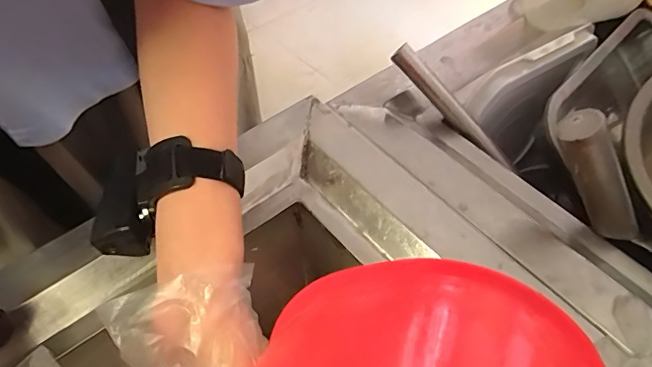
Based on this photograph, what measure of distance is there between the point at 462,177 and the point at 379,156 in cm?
7.6

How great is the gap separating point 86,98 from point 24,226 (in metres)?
0.171

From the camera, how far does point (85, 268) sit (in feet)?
1.132

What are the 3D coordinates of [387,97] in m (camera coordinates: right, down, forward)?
(0.066, -0.088, 0.479)

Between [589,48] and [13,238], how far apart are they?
0.686m

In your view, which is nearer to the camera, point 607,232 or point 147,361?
point 147,361

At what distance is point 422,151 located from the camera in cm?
41.8

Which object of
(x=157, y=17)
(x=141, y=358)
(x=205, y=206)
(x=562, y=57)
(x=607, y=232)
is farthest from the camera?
(x=562, y=57)

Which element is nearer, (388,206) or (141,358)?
(141,358)

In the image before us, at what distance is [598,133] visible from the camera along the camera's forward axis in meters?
0.305

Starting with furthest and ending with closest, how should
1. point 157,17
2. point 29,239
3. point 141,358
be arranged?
1. point 29,239
2. point 157,17
3. point 141,358

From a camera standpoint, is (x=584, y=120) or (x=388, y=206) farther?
(x=388, y=206)

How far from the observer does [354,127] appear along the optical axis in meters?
0.430

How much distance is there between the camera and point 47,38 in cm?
35.4

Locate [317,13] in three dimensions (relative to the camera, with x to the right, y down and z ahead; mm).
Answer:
(-31, -749, 2070)

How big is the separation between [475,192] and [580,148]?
91mm

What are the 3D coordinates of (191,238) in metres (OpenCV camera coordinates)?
(-0.076, 0.032, 0.254)

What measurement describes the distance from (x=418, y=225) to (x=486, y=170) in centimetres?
11.2

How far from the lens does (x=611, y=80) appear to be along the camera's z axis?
0.590 meters

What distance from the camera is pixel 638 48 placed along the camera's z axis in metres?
0.555

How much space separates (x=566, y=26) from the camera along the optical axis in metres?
0.531

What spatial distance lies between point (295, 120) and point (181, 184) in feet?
0.600

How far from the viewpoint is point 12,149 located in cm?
39.4
